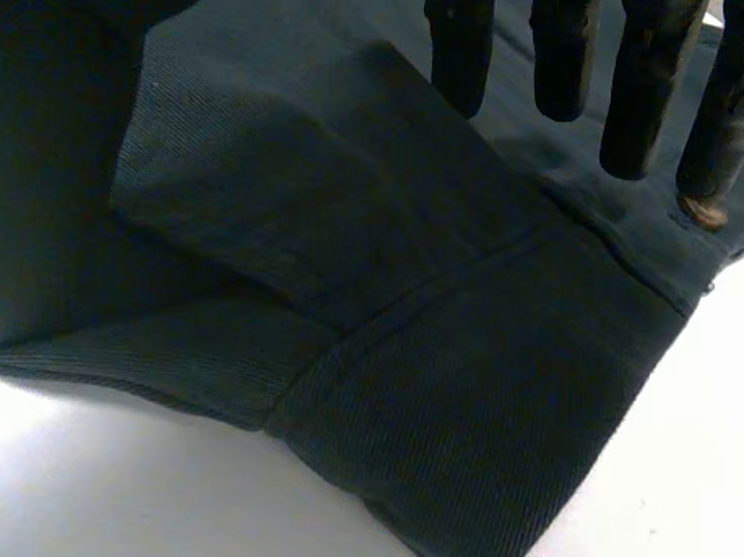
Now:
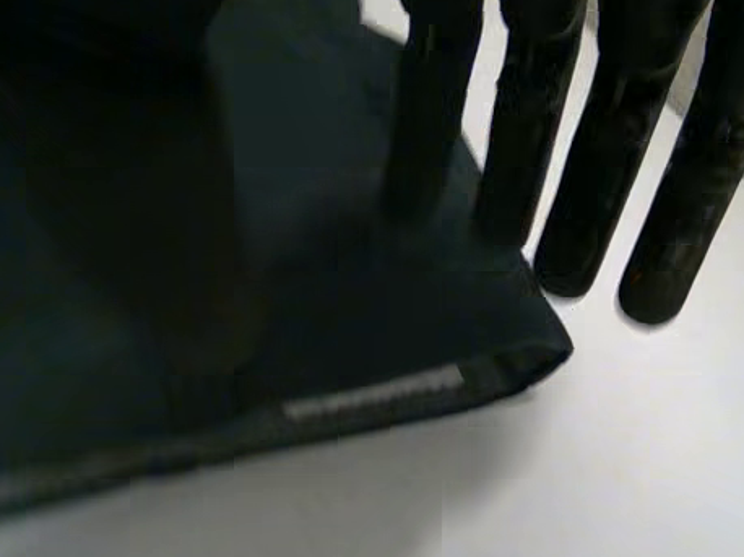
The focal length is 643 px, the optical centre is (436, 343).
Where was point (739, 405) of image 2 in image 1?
out of view
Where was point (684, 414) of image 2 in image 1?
out of view
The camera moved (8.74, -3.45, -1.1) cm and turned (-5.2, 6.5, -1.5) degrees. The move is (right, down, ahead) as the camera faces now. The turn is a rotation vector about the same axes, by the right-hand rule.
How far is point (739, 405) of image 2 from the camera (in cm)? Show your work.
Match in image 1: out of view, so can't triangulate
Depth ≈ 32.8 cm
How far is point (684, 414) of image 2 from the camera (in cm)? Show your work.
Match in image 1: out of view, so can't triangulate
Depth ≈ 29.5 cm
